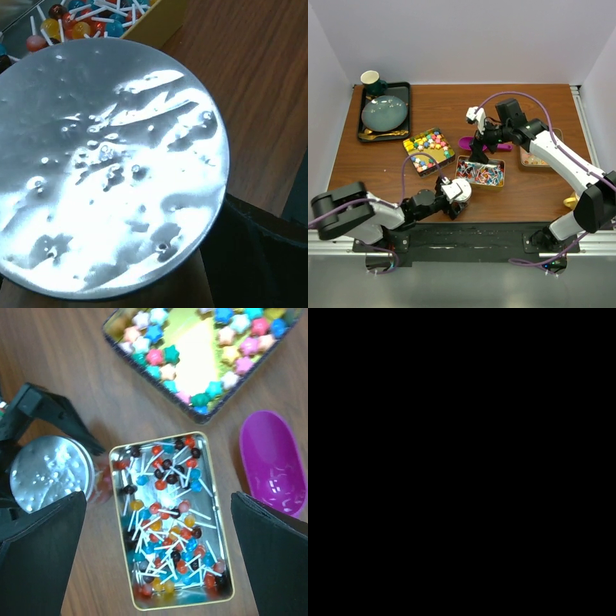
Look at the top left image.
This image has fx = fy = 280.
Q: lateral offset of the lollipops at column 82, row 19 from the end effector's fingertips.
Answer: 0.9 inches left
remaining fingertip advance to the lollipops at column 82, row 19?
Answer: 5.4 inches
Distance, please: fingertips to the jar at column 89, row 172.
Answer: 2.9 inches
